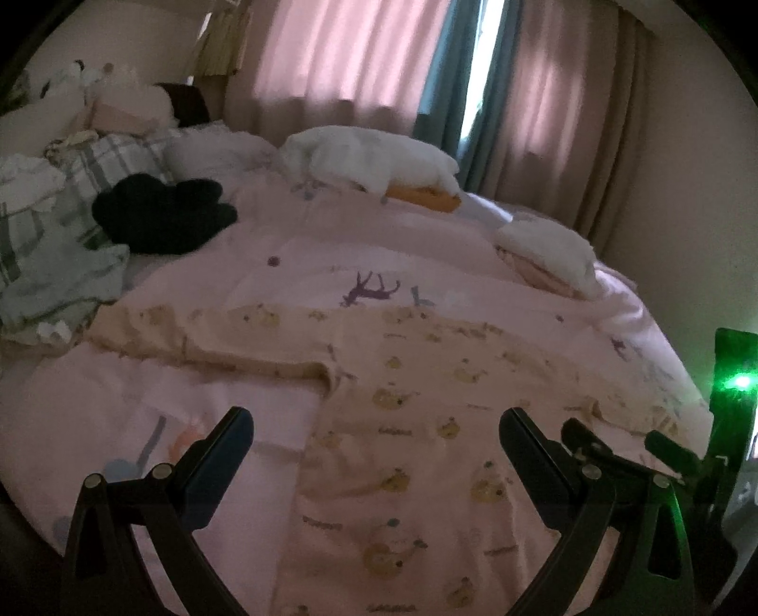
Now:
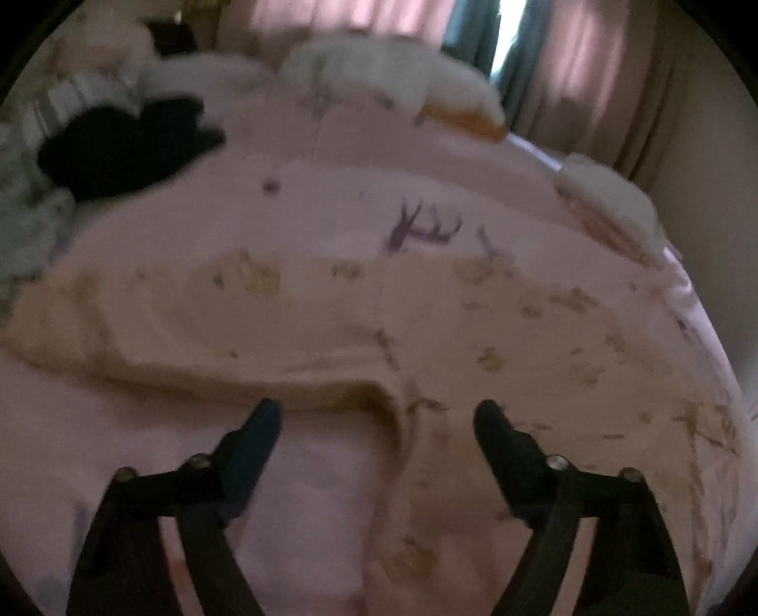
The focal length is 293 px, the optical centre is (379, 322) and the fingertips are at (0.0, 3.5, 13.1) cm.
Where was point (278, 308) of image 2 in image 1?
[278, 332]
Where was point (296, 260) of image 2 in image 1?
[289, 309]
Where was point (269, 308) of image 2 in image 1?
[274, 332]
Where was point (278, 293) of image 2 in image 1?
[277, 326]
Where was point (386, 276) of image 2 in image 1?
[340, 319]
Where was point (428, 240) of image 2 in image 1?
[373, 296]
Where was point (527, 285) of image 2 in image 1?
[436, 322]
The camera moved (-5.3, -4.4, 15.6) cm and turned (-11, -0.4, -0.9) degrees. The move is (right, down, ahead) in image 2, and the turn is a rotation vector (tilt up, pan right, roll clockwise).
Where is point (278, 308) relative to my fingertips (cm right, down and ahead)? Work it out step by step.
In image 1: (278, 332)
Lens distortion: small
With the camera's turn undone = (278, 332) rotated by (11, 0.4, 0.9) degrees = (279, 274)
Shift in y = 274 - 308 = -34 px
Pixels from centre = 274 - 322 = -48 px
Depth = (focal length · move down - pixels from centre · move ahead) / shift = (293 · (-4.4) - (-48) · 15.6) / (-34) = (-1289.2 - (-748.8)) / (-34) = -540.4 / (-34) = 15.9 cm
Right of the camera ≈ -5.7 cm
Down from the camera ≈ -0.8 cm
Offset = (right, down, depth) - fingertips = (-5.7, -0.8, 15.9) - (0.0, 3.5, 13.1) = (-5.7, -4.3, 2.8) cm
Is that point where the fingertips would close? no
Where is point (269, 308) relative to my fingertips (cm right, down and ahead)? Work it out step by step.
In image 1: (274, 332)
Lens distortion: small
With the camera's turn undone = (274, 332) rotated by (11, 0.4, 0.9) degrees = (275, 274)
Shift in y = 274 - 308 = -34 px
Pixels from centre = 274 - 322 = -48 px
Depth = (focal length · move down - pixels from centre · move ahead) / shift = (293 · (-4.4) - (-48) · 15.6) / (-34) = (-1289.2 - (-748.8)) / (-34) = -540.4 / (-34) = 15.9 cm
Right of the camera ≈ -6.3 cm
Down from the camera ≈ -0.8 cm
Offset = (right, down, depth) - fingertips = (-6.3, -0.8, 15.9) - (0.0, 3.5, 13.1) = (-6.3, -4.3, 2.8) cm
Is that point where the fingertips would close? no
